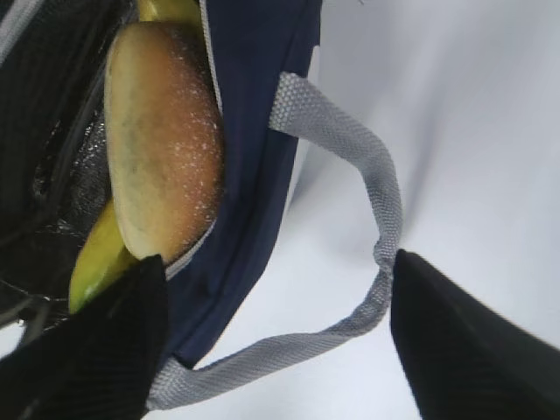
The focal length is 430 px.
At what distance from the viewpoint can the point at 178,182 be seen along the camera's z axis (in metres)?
0.167

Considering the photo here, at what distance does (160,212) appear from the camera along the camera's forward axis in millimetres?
169

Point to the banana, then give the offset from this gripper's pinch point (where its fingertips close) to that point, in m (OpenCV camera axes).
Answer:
(101, 257), offset (-0.089, 0.006, 0.093)

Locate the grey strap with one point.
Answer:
(350, 141)

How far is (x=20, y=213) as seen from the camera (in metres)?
0.304

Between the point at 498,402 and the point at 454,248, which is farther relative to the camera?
the point at 454,248

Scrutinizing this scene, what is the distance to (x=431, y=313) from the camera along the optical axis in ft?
0.305

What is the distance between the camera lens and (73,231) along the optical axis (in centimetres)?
33.2

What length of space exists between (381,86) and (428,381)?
0.250 m

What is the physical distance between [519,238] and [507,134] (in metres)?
0.069

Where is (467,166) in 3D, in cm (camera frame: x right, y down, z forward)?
(12.6, -1.9, 29.4)

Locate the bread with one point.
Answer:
[162,149]

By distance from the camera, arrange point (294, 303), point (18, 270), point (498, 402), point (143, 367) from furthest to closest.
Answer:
point (294, 303) → point (18, 270) → point (143, 367) → point (498, 402)

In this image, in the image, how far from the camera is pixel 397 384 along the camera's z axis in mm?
303

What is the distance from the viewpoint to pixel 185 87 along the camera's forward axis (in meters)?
0.167

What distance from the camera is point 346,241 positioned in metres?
0.316

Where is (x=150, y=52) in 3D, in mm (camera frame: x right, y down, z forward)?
(-52, -56, 170)

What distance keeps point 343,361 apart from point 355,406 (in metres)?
0.032

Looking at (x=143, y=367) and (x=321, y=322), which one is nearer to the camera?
(x=143, y=367)
